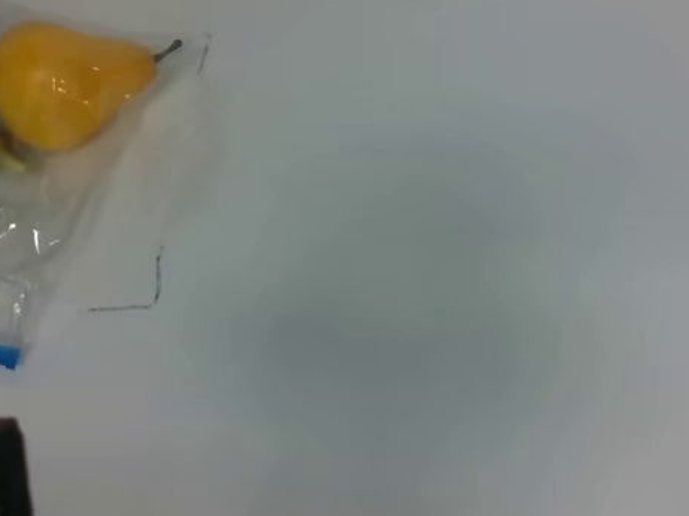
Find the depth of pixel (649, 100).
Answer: 522 mm
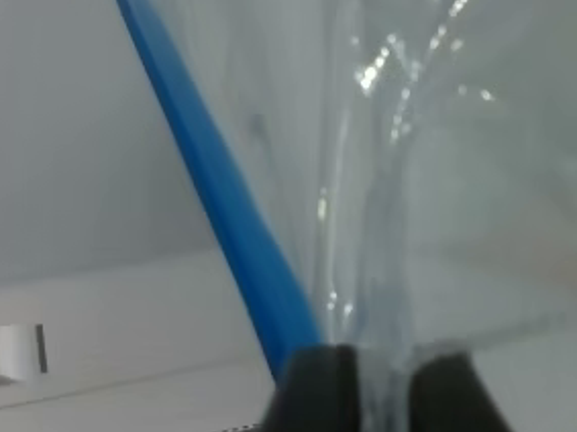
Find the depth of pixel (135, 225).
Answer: 991 mm
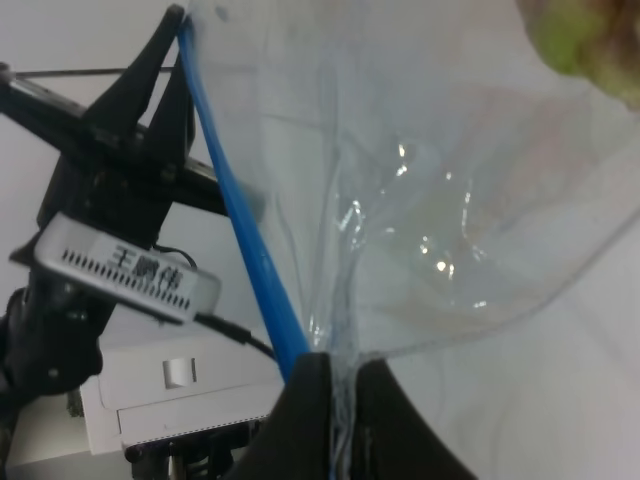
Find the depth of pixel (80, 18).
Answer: 636 mm
